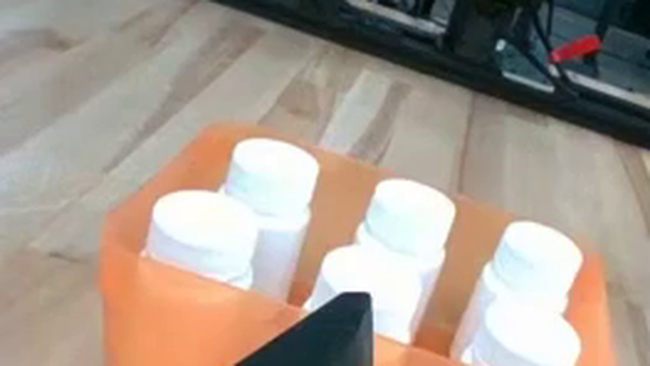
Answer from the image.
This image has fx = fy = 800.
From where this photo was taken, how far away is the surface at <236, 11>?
The depth is 29.3 in.
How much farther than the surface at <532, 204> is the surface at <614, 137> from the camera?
The gap is 6.9 in.
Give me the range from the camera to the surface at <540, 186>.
Looks like 22.8 in.
